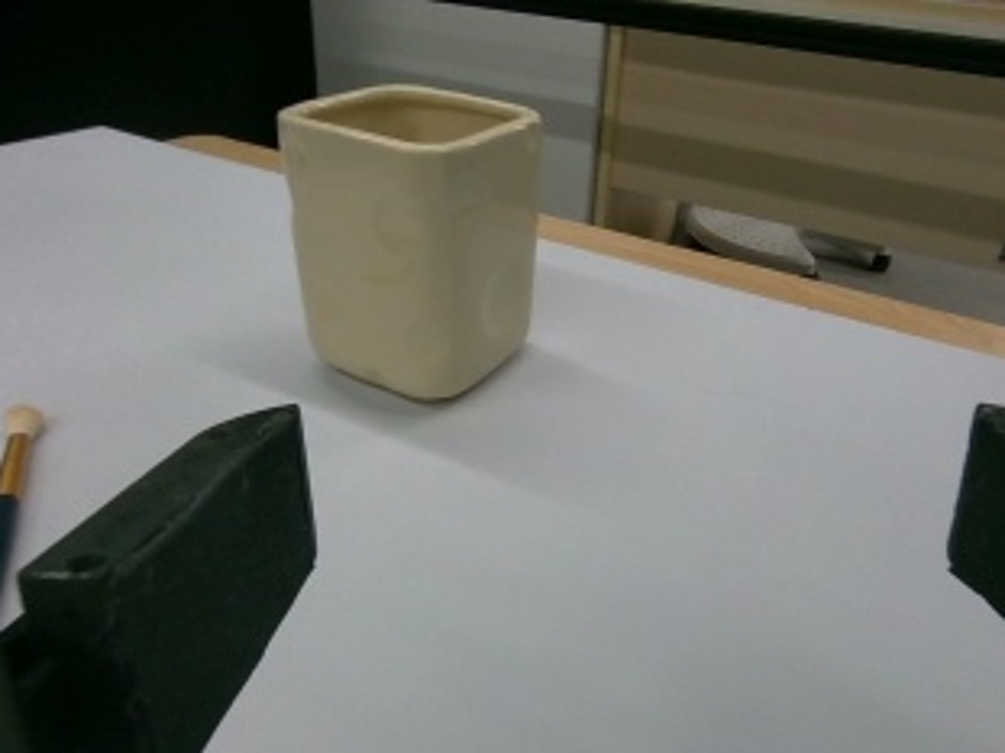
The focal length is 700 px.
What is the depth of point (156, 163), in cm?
53.2
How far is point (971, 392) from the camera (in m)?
0.331
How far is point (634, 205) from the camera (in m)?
1.732
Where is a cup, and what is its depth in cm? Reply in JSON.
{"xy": [412, 156], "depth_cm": 23.0}
